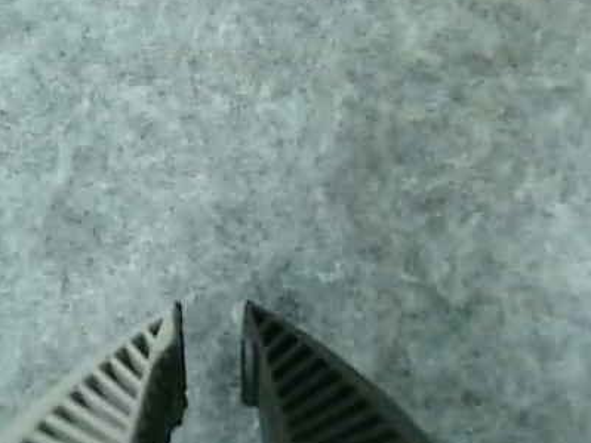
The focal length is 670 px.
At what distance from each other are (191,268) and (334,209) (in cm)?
3.4

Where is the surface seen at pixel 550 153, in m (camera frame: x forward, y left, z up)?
(0.155, -0.056, 0.015)

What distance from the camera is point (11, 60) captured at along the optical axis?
152 millimetres

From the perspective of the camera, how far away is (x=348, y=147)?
0.153m

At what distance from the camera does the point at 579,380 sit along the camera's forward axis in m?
0.144

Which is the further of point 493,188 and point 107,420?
point 493,188

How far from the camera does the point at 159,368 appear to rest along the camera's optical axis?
0.109 metres

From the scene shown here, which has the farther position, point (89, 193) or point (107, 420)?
point (89, 193)

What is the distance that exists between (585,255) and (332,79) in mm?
67

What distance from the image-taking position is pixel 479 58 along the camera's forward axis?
16.0cm

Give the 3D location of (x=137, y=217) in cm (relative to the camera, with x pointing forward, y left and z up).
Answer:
(14.6, 3.5, 0.1)

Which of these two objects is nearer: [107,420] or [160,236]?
[107,420]

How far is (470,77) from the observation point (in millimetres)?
159

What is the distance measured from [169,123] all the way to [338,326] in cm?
5.9

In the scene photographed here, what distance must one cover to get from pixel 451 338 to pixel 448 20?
0.074 meters

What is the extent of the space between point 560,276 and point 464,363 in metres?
0.028

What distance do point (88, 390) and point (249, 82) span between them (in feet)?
0.267

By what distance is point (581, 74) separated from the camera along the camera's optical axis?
0.160m

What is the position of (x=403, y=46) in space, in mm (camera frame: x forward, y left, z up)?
(159, -25, 40)

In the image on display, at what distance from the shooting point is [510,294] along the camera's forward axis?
0.482 ft

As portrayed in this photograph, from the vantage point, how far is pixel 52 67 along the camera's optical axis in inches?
5.99
